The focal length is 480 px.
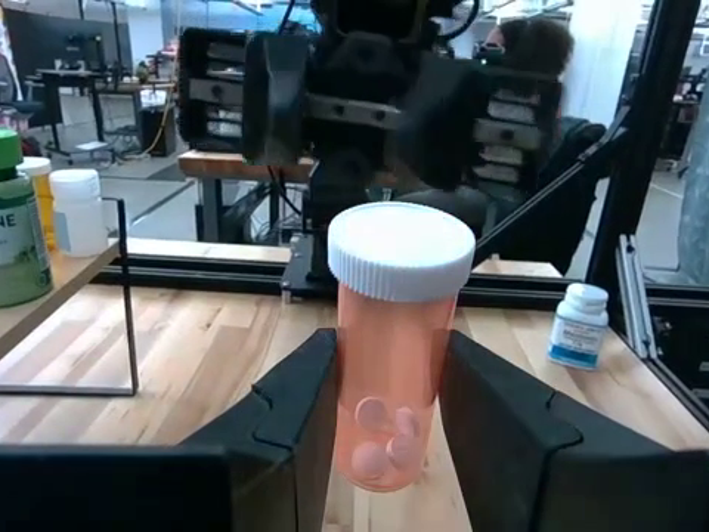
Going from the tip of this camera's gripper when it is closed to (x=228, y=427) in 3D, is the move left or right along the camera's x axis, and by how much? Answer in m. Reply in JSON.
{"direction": "left", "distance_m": 0.026}

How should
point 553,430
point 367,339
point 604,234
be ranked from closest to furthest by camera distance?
1. point 553,430
2. point 367,339
3. point 604,234

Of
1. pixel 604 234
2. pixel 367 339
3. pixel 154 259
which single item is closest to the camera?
pixel 367 339

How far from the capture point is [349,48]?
23.0cm

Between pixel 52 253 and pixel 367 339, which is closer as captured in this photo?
pixel 367 339

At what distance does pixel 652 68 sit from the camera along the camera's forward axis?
0.540 m

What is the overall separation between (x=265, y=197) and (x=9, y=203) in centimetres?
246.6

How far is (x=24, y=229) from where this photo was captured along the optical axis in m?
0.282

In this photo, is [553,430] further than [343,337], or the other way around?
[343,337]

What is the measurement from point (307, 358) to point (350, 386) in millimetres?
16

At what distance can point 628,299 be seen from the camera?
60.5cm

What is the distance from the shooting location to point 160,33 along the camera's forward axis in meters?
5.008

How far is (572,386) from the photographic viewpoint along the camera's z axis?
504 millimetres

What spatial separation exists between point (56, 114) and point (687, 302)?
6055mm

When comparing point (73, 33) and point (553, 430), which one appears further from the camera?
point (73, 33)

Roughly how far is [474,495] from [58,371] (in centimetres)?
51.2

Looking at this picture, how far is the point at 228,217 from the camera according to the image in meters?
1.972

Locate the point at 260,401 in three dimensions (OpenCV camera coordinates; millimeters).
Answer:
(-14, 20, 70)

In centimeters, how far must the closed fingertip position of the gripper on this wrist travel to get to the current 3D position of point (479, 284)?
60.9

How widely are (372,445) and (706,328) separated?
733 millimetres

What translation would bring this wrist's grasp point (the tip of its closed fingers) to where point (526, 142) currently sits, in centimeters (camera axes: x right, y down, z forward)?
(7.5, -8.0, 12.5)

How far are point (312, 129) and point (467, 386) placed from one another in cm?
18.7

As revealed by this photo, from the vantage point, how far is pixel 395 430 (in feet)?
0.325

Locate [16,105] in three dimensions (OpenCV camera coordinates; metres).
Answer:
(-3.564, -1.690, 4.981)

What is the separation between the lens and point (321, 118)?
0.784ft

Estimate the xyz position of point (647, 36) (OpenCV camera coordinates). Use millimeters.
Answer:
(330, -259, 538)

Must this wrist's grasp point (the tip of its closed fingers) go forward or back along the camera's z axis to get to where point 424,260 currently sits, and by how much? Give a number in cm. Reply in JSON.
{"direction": "back", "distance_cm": 2.5}
